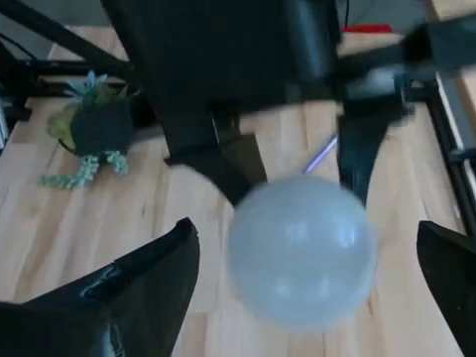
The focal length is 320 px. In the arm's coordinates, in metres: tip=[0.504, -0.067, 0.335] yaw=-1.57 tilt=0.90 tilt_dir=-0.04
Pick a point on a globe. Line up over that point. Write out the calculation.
Globe: at (299, 252)
Going straight down, the gripper lands at: (310, 235)
Offset right in the picture ≈ -0.004 m
Offset up in the picture ≈ -0.005 m
Picture right, in the arm's axes = (cos(yaw), sin(yaw)) = (cos(-1.57), sin(-1.57)) = (0.001, -1.000)
Picture up, in the arm's axes = (-sin(yaw), cos(yaw)) = (1.000, 0.001)
Move = offset right * picture right + offset up * picture up = -0.004 * (0.001, -1.000) + (-0.005) * (1.000, 0.001) = (-0.005, 0.004) m
New position = tip + move = (0.504, -0.067) + (-0.005, 0.004) = (0.499, -0.063) m
Length of the move = sqrt((-0.005)^2 + 0.004^2) = 0.006 m
Lined up before the move (within 0.02 m)? 0.006 < 0.02, so yes
